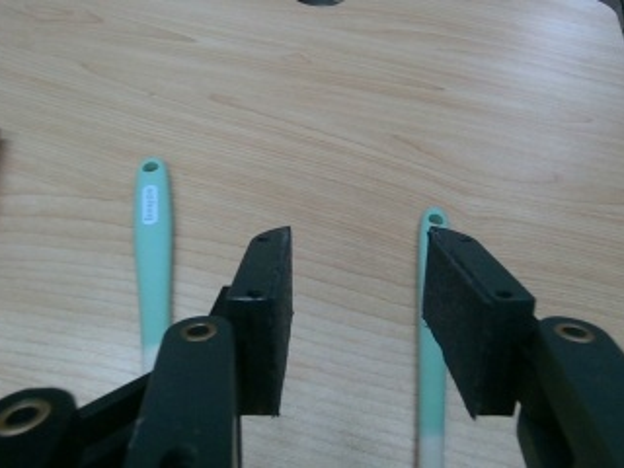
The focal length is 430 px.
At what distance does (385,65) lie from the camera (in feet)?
0.959

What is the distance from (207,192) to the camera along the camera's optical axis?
0.726 ft

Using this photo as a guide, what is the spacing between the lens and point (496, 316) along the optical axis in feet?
0.228

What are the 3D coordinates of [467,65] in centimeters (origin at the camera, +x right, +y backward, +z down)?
(11.1, -29.8, -12.0)

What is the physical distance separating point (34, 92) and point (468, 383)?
0.293 m

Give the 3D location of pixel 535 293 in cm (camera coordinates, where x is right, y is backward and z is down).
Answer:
(10.5, -19.5, 2.8)

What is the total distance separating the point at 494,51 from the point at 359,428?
283 mm

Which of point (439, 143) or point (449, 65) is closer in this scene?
point (439, 143)

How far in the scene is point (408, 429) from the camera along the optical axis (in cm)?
15.9

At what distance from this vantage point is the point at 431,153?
245 mm

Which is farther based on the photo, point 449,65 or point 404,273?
point 449,65

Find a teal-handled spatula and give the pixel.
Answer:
[153,234]

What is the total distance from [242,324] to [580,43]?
1.222 ft

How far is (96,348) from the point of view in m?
0.172

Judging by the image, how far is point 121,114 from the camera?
0.253m

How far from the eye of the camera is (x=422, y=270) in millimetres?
196

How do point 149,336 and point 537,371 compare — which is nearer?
point 537,371

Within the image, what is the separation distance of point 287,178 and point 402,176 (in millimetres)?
63
